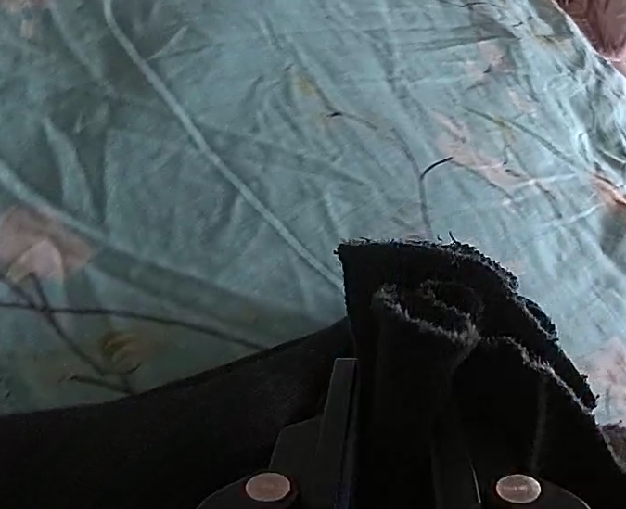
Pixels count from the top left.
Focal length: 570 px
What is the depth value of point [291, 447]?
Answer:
Point [291, 447] sits about 9.0cm away.
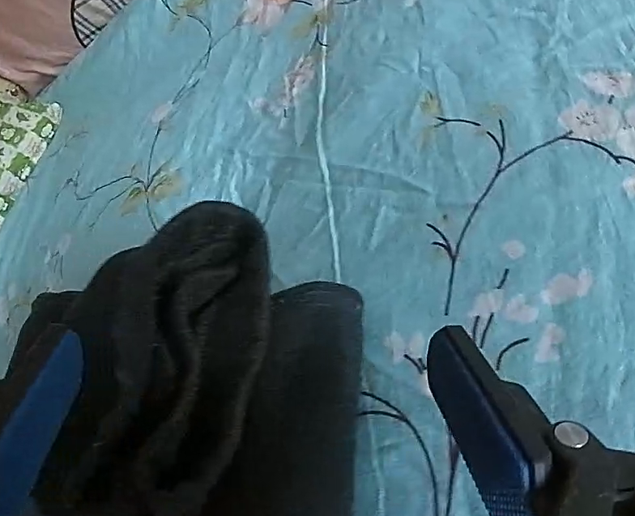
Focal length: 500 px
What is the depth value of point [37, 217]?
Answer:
Point [37, 217] sits about 55.3cm away.
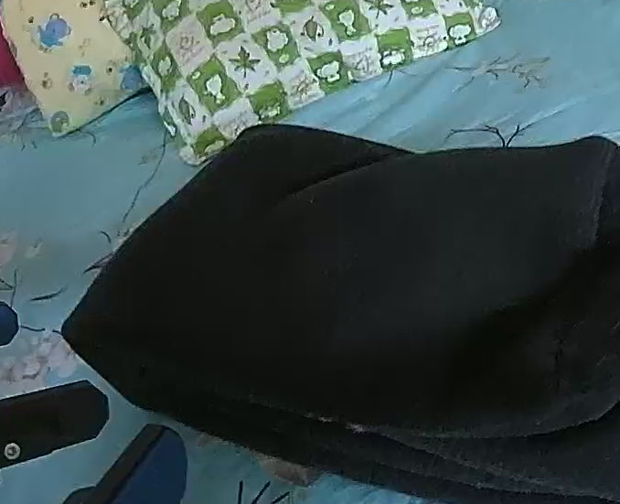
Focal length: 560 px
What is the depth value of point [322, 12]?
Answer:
Point [322, 12] sits about 50.4cm away.
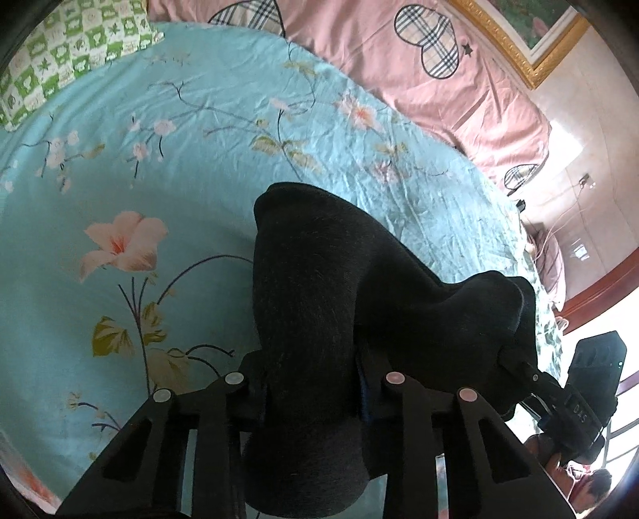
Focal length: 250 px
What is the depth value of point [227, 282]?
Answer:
Point [227, 282] sits about 15.8cm away.
